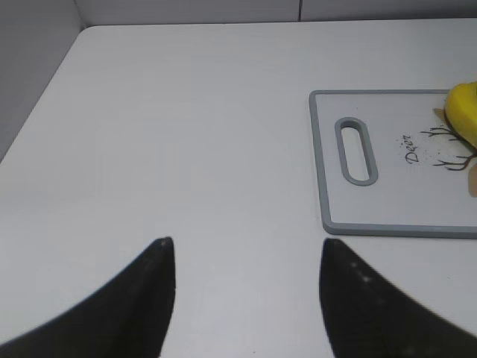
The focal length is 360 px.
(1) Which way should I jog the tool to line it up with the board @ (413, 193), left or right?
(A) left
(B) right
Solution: B
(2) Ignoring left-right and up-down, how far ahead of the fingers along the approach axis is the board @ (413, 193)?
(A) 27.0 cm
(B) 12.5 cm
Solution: A
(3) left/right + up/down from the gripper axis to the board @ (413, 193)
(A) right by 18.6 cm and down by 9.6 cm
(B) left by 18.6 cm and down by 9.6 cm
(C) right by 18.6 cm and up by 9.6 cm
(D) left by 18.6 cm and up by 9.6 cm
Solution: A
